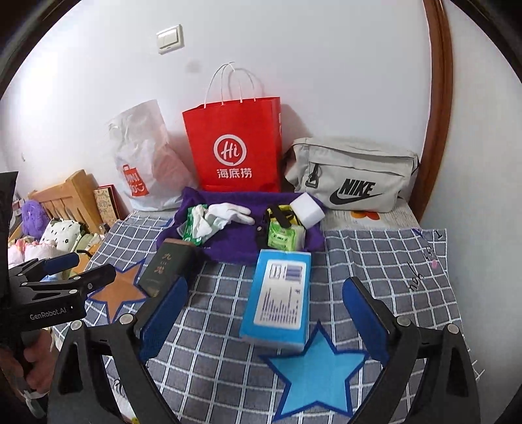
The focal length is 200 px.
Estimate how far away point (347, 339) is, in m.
0.252
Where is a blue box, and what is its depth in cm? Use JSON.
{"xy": [281, 294], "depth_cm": 27.9}
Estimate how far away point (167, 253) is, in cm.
34.6
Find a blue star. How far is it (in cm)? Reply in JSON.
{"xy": [316, 365], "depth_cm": 23.2}
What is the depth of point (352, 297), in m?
0.098
